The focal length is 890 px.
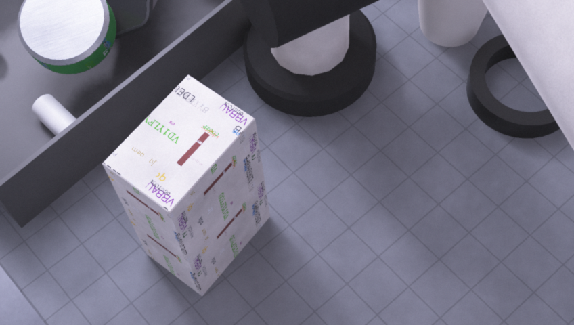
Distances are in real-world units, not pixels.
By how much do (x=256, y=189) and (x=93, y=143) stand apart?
0.17m

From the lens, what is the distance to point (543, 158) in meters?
0.81

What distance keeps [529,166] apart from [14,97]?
1.617 ft

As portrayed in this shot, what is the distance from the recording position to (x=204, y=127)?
642 millimetres

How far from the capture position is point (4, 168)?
2.717 ft

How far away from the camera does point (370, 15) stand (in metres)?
0.90

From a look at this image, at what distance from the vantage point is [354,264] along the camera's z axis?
30.34 inches

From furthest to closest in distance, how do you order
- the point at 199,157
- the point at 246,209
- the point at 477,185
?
the point at 477,185, the point at 246,209, the point at 199,157

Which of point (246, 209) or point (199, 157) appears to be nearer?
point (199, 157)

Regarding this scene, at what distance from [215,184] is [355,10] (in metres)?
0.21

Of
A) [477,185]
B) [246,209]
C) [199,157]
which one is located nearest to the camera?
[199,157]

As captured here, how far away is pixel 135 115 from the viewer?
822 mm

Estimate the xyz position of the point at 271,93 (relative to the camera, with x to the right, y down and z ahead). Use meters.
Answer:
(-0.014, -0.064, 0.821)

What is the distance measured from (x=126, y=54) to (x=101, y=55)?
66 mm

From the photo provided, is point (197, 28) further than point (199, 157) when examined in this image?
Yes

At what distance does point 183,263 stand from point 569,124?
41.0 centimetres

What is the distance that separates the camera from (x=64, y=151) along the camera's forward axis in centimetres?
77.4

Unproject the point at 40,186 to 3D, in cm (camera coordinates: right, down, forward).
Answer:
(-21.7, 2.1, 78.1)

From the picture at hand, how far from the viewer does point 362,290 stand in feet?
2.49

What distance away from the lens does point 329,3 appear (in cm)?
72.0

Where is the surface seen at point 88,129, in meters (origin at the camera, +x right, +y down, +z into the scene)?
(-0.174, -0.029, 0.780)

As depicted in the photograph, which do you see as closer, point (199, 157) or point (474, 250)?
point (199, 157)

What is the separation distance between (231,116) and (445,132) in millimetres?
261
